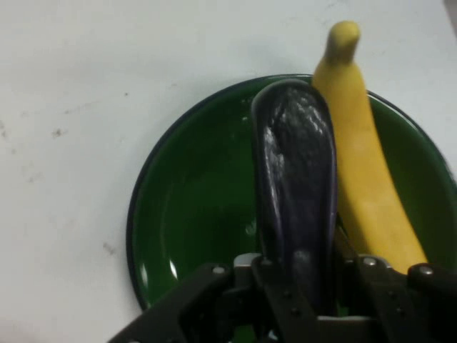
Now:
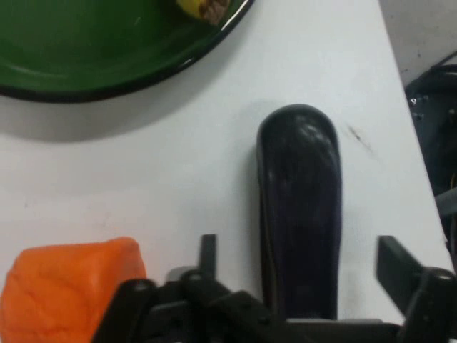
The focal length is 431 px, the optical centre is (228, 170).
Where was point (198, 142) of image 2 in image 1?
out of view
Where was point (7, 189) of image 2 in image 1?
out of view
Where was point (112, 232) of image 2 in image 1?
out of view
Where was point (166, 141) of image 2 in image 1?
out of view
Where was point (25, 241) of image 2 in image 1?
out of view
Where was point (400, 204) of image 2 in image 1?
out of view
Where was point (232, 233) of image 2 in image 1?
out of view
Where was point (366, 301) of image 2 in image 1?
out of view
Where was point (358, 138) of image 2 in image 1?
out of view
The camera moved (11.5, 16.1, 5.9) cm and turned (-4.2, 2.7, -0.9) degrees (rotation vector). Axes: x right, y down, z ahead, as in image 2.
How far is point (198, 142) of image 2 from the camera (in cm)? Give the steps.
In image 1: out of view, so can't triangulate
Estimated depth ≈ 23.9 cm
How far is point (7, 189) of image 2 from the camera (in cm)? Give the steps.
In image 1: out of view, so can't triangulate
Estimated depth ≈ 23.4 cm
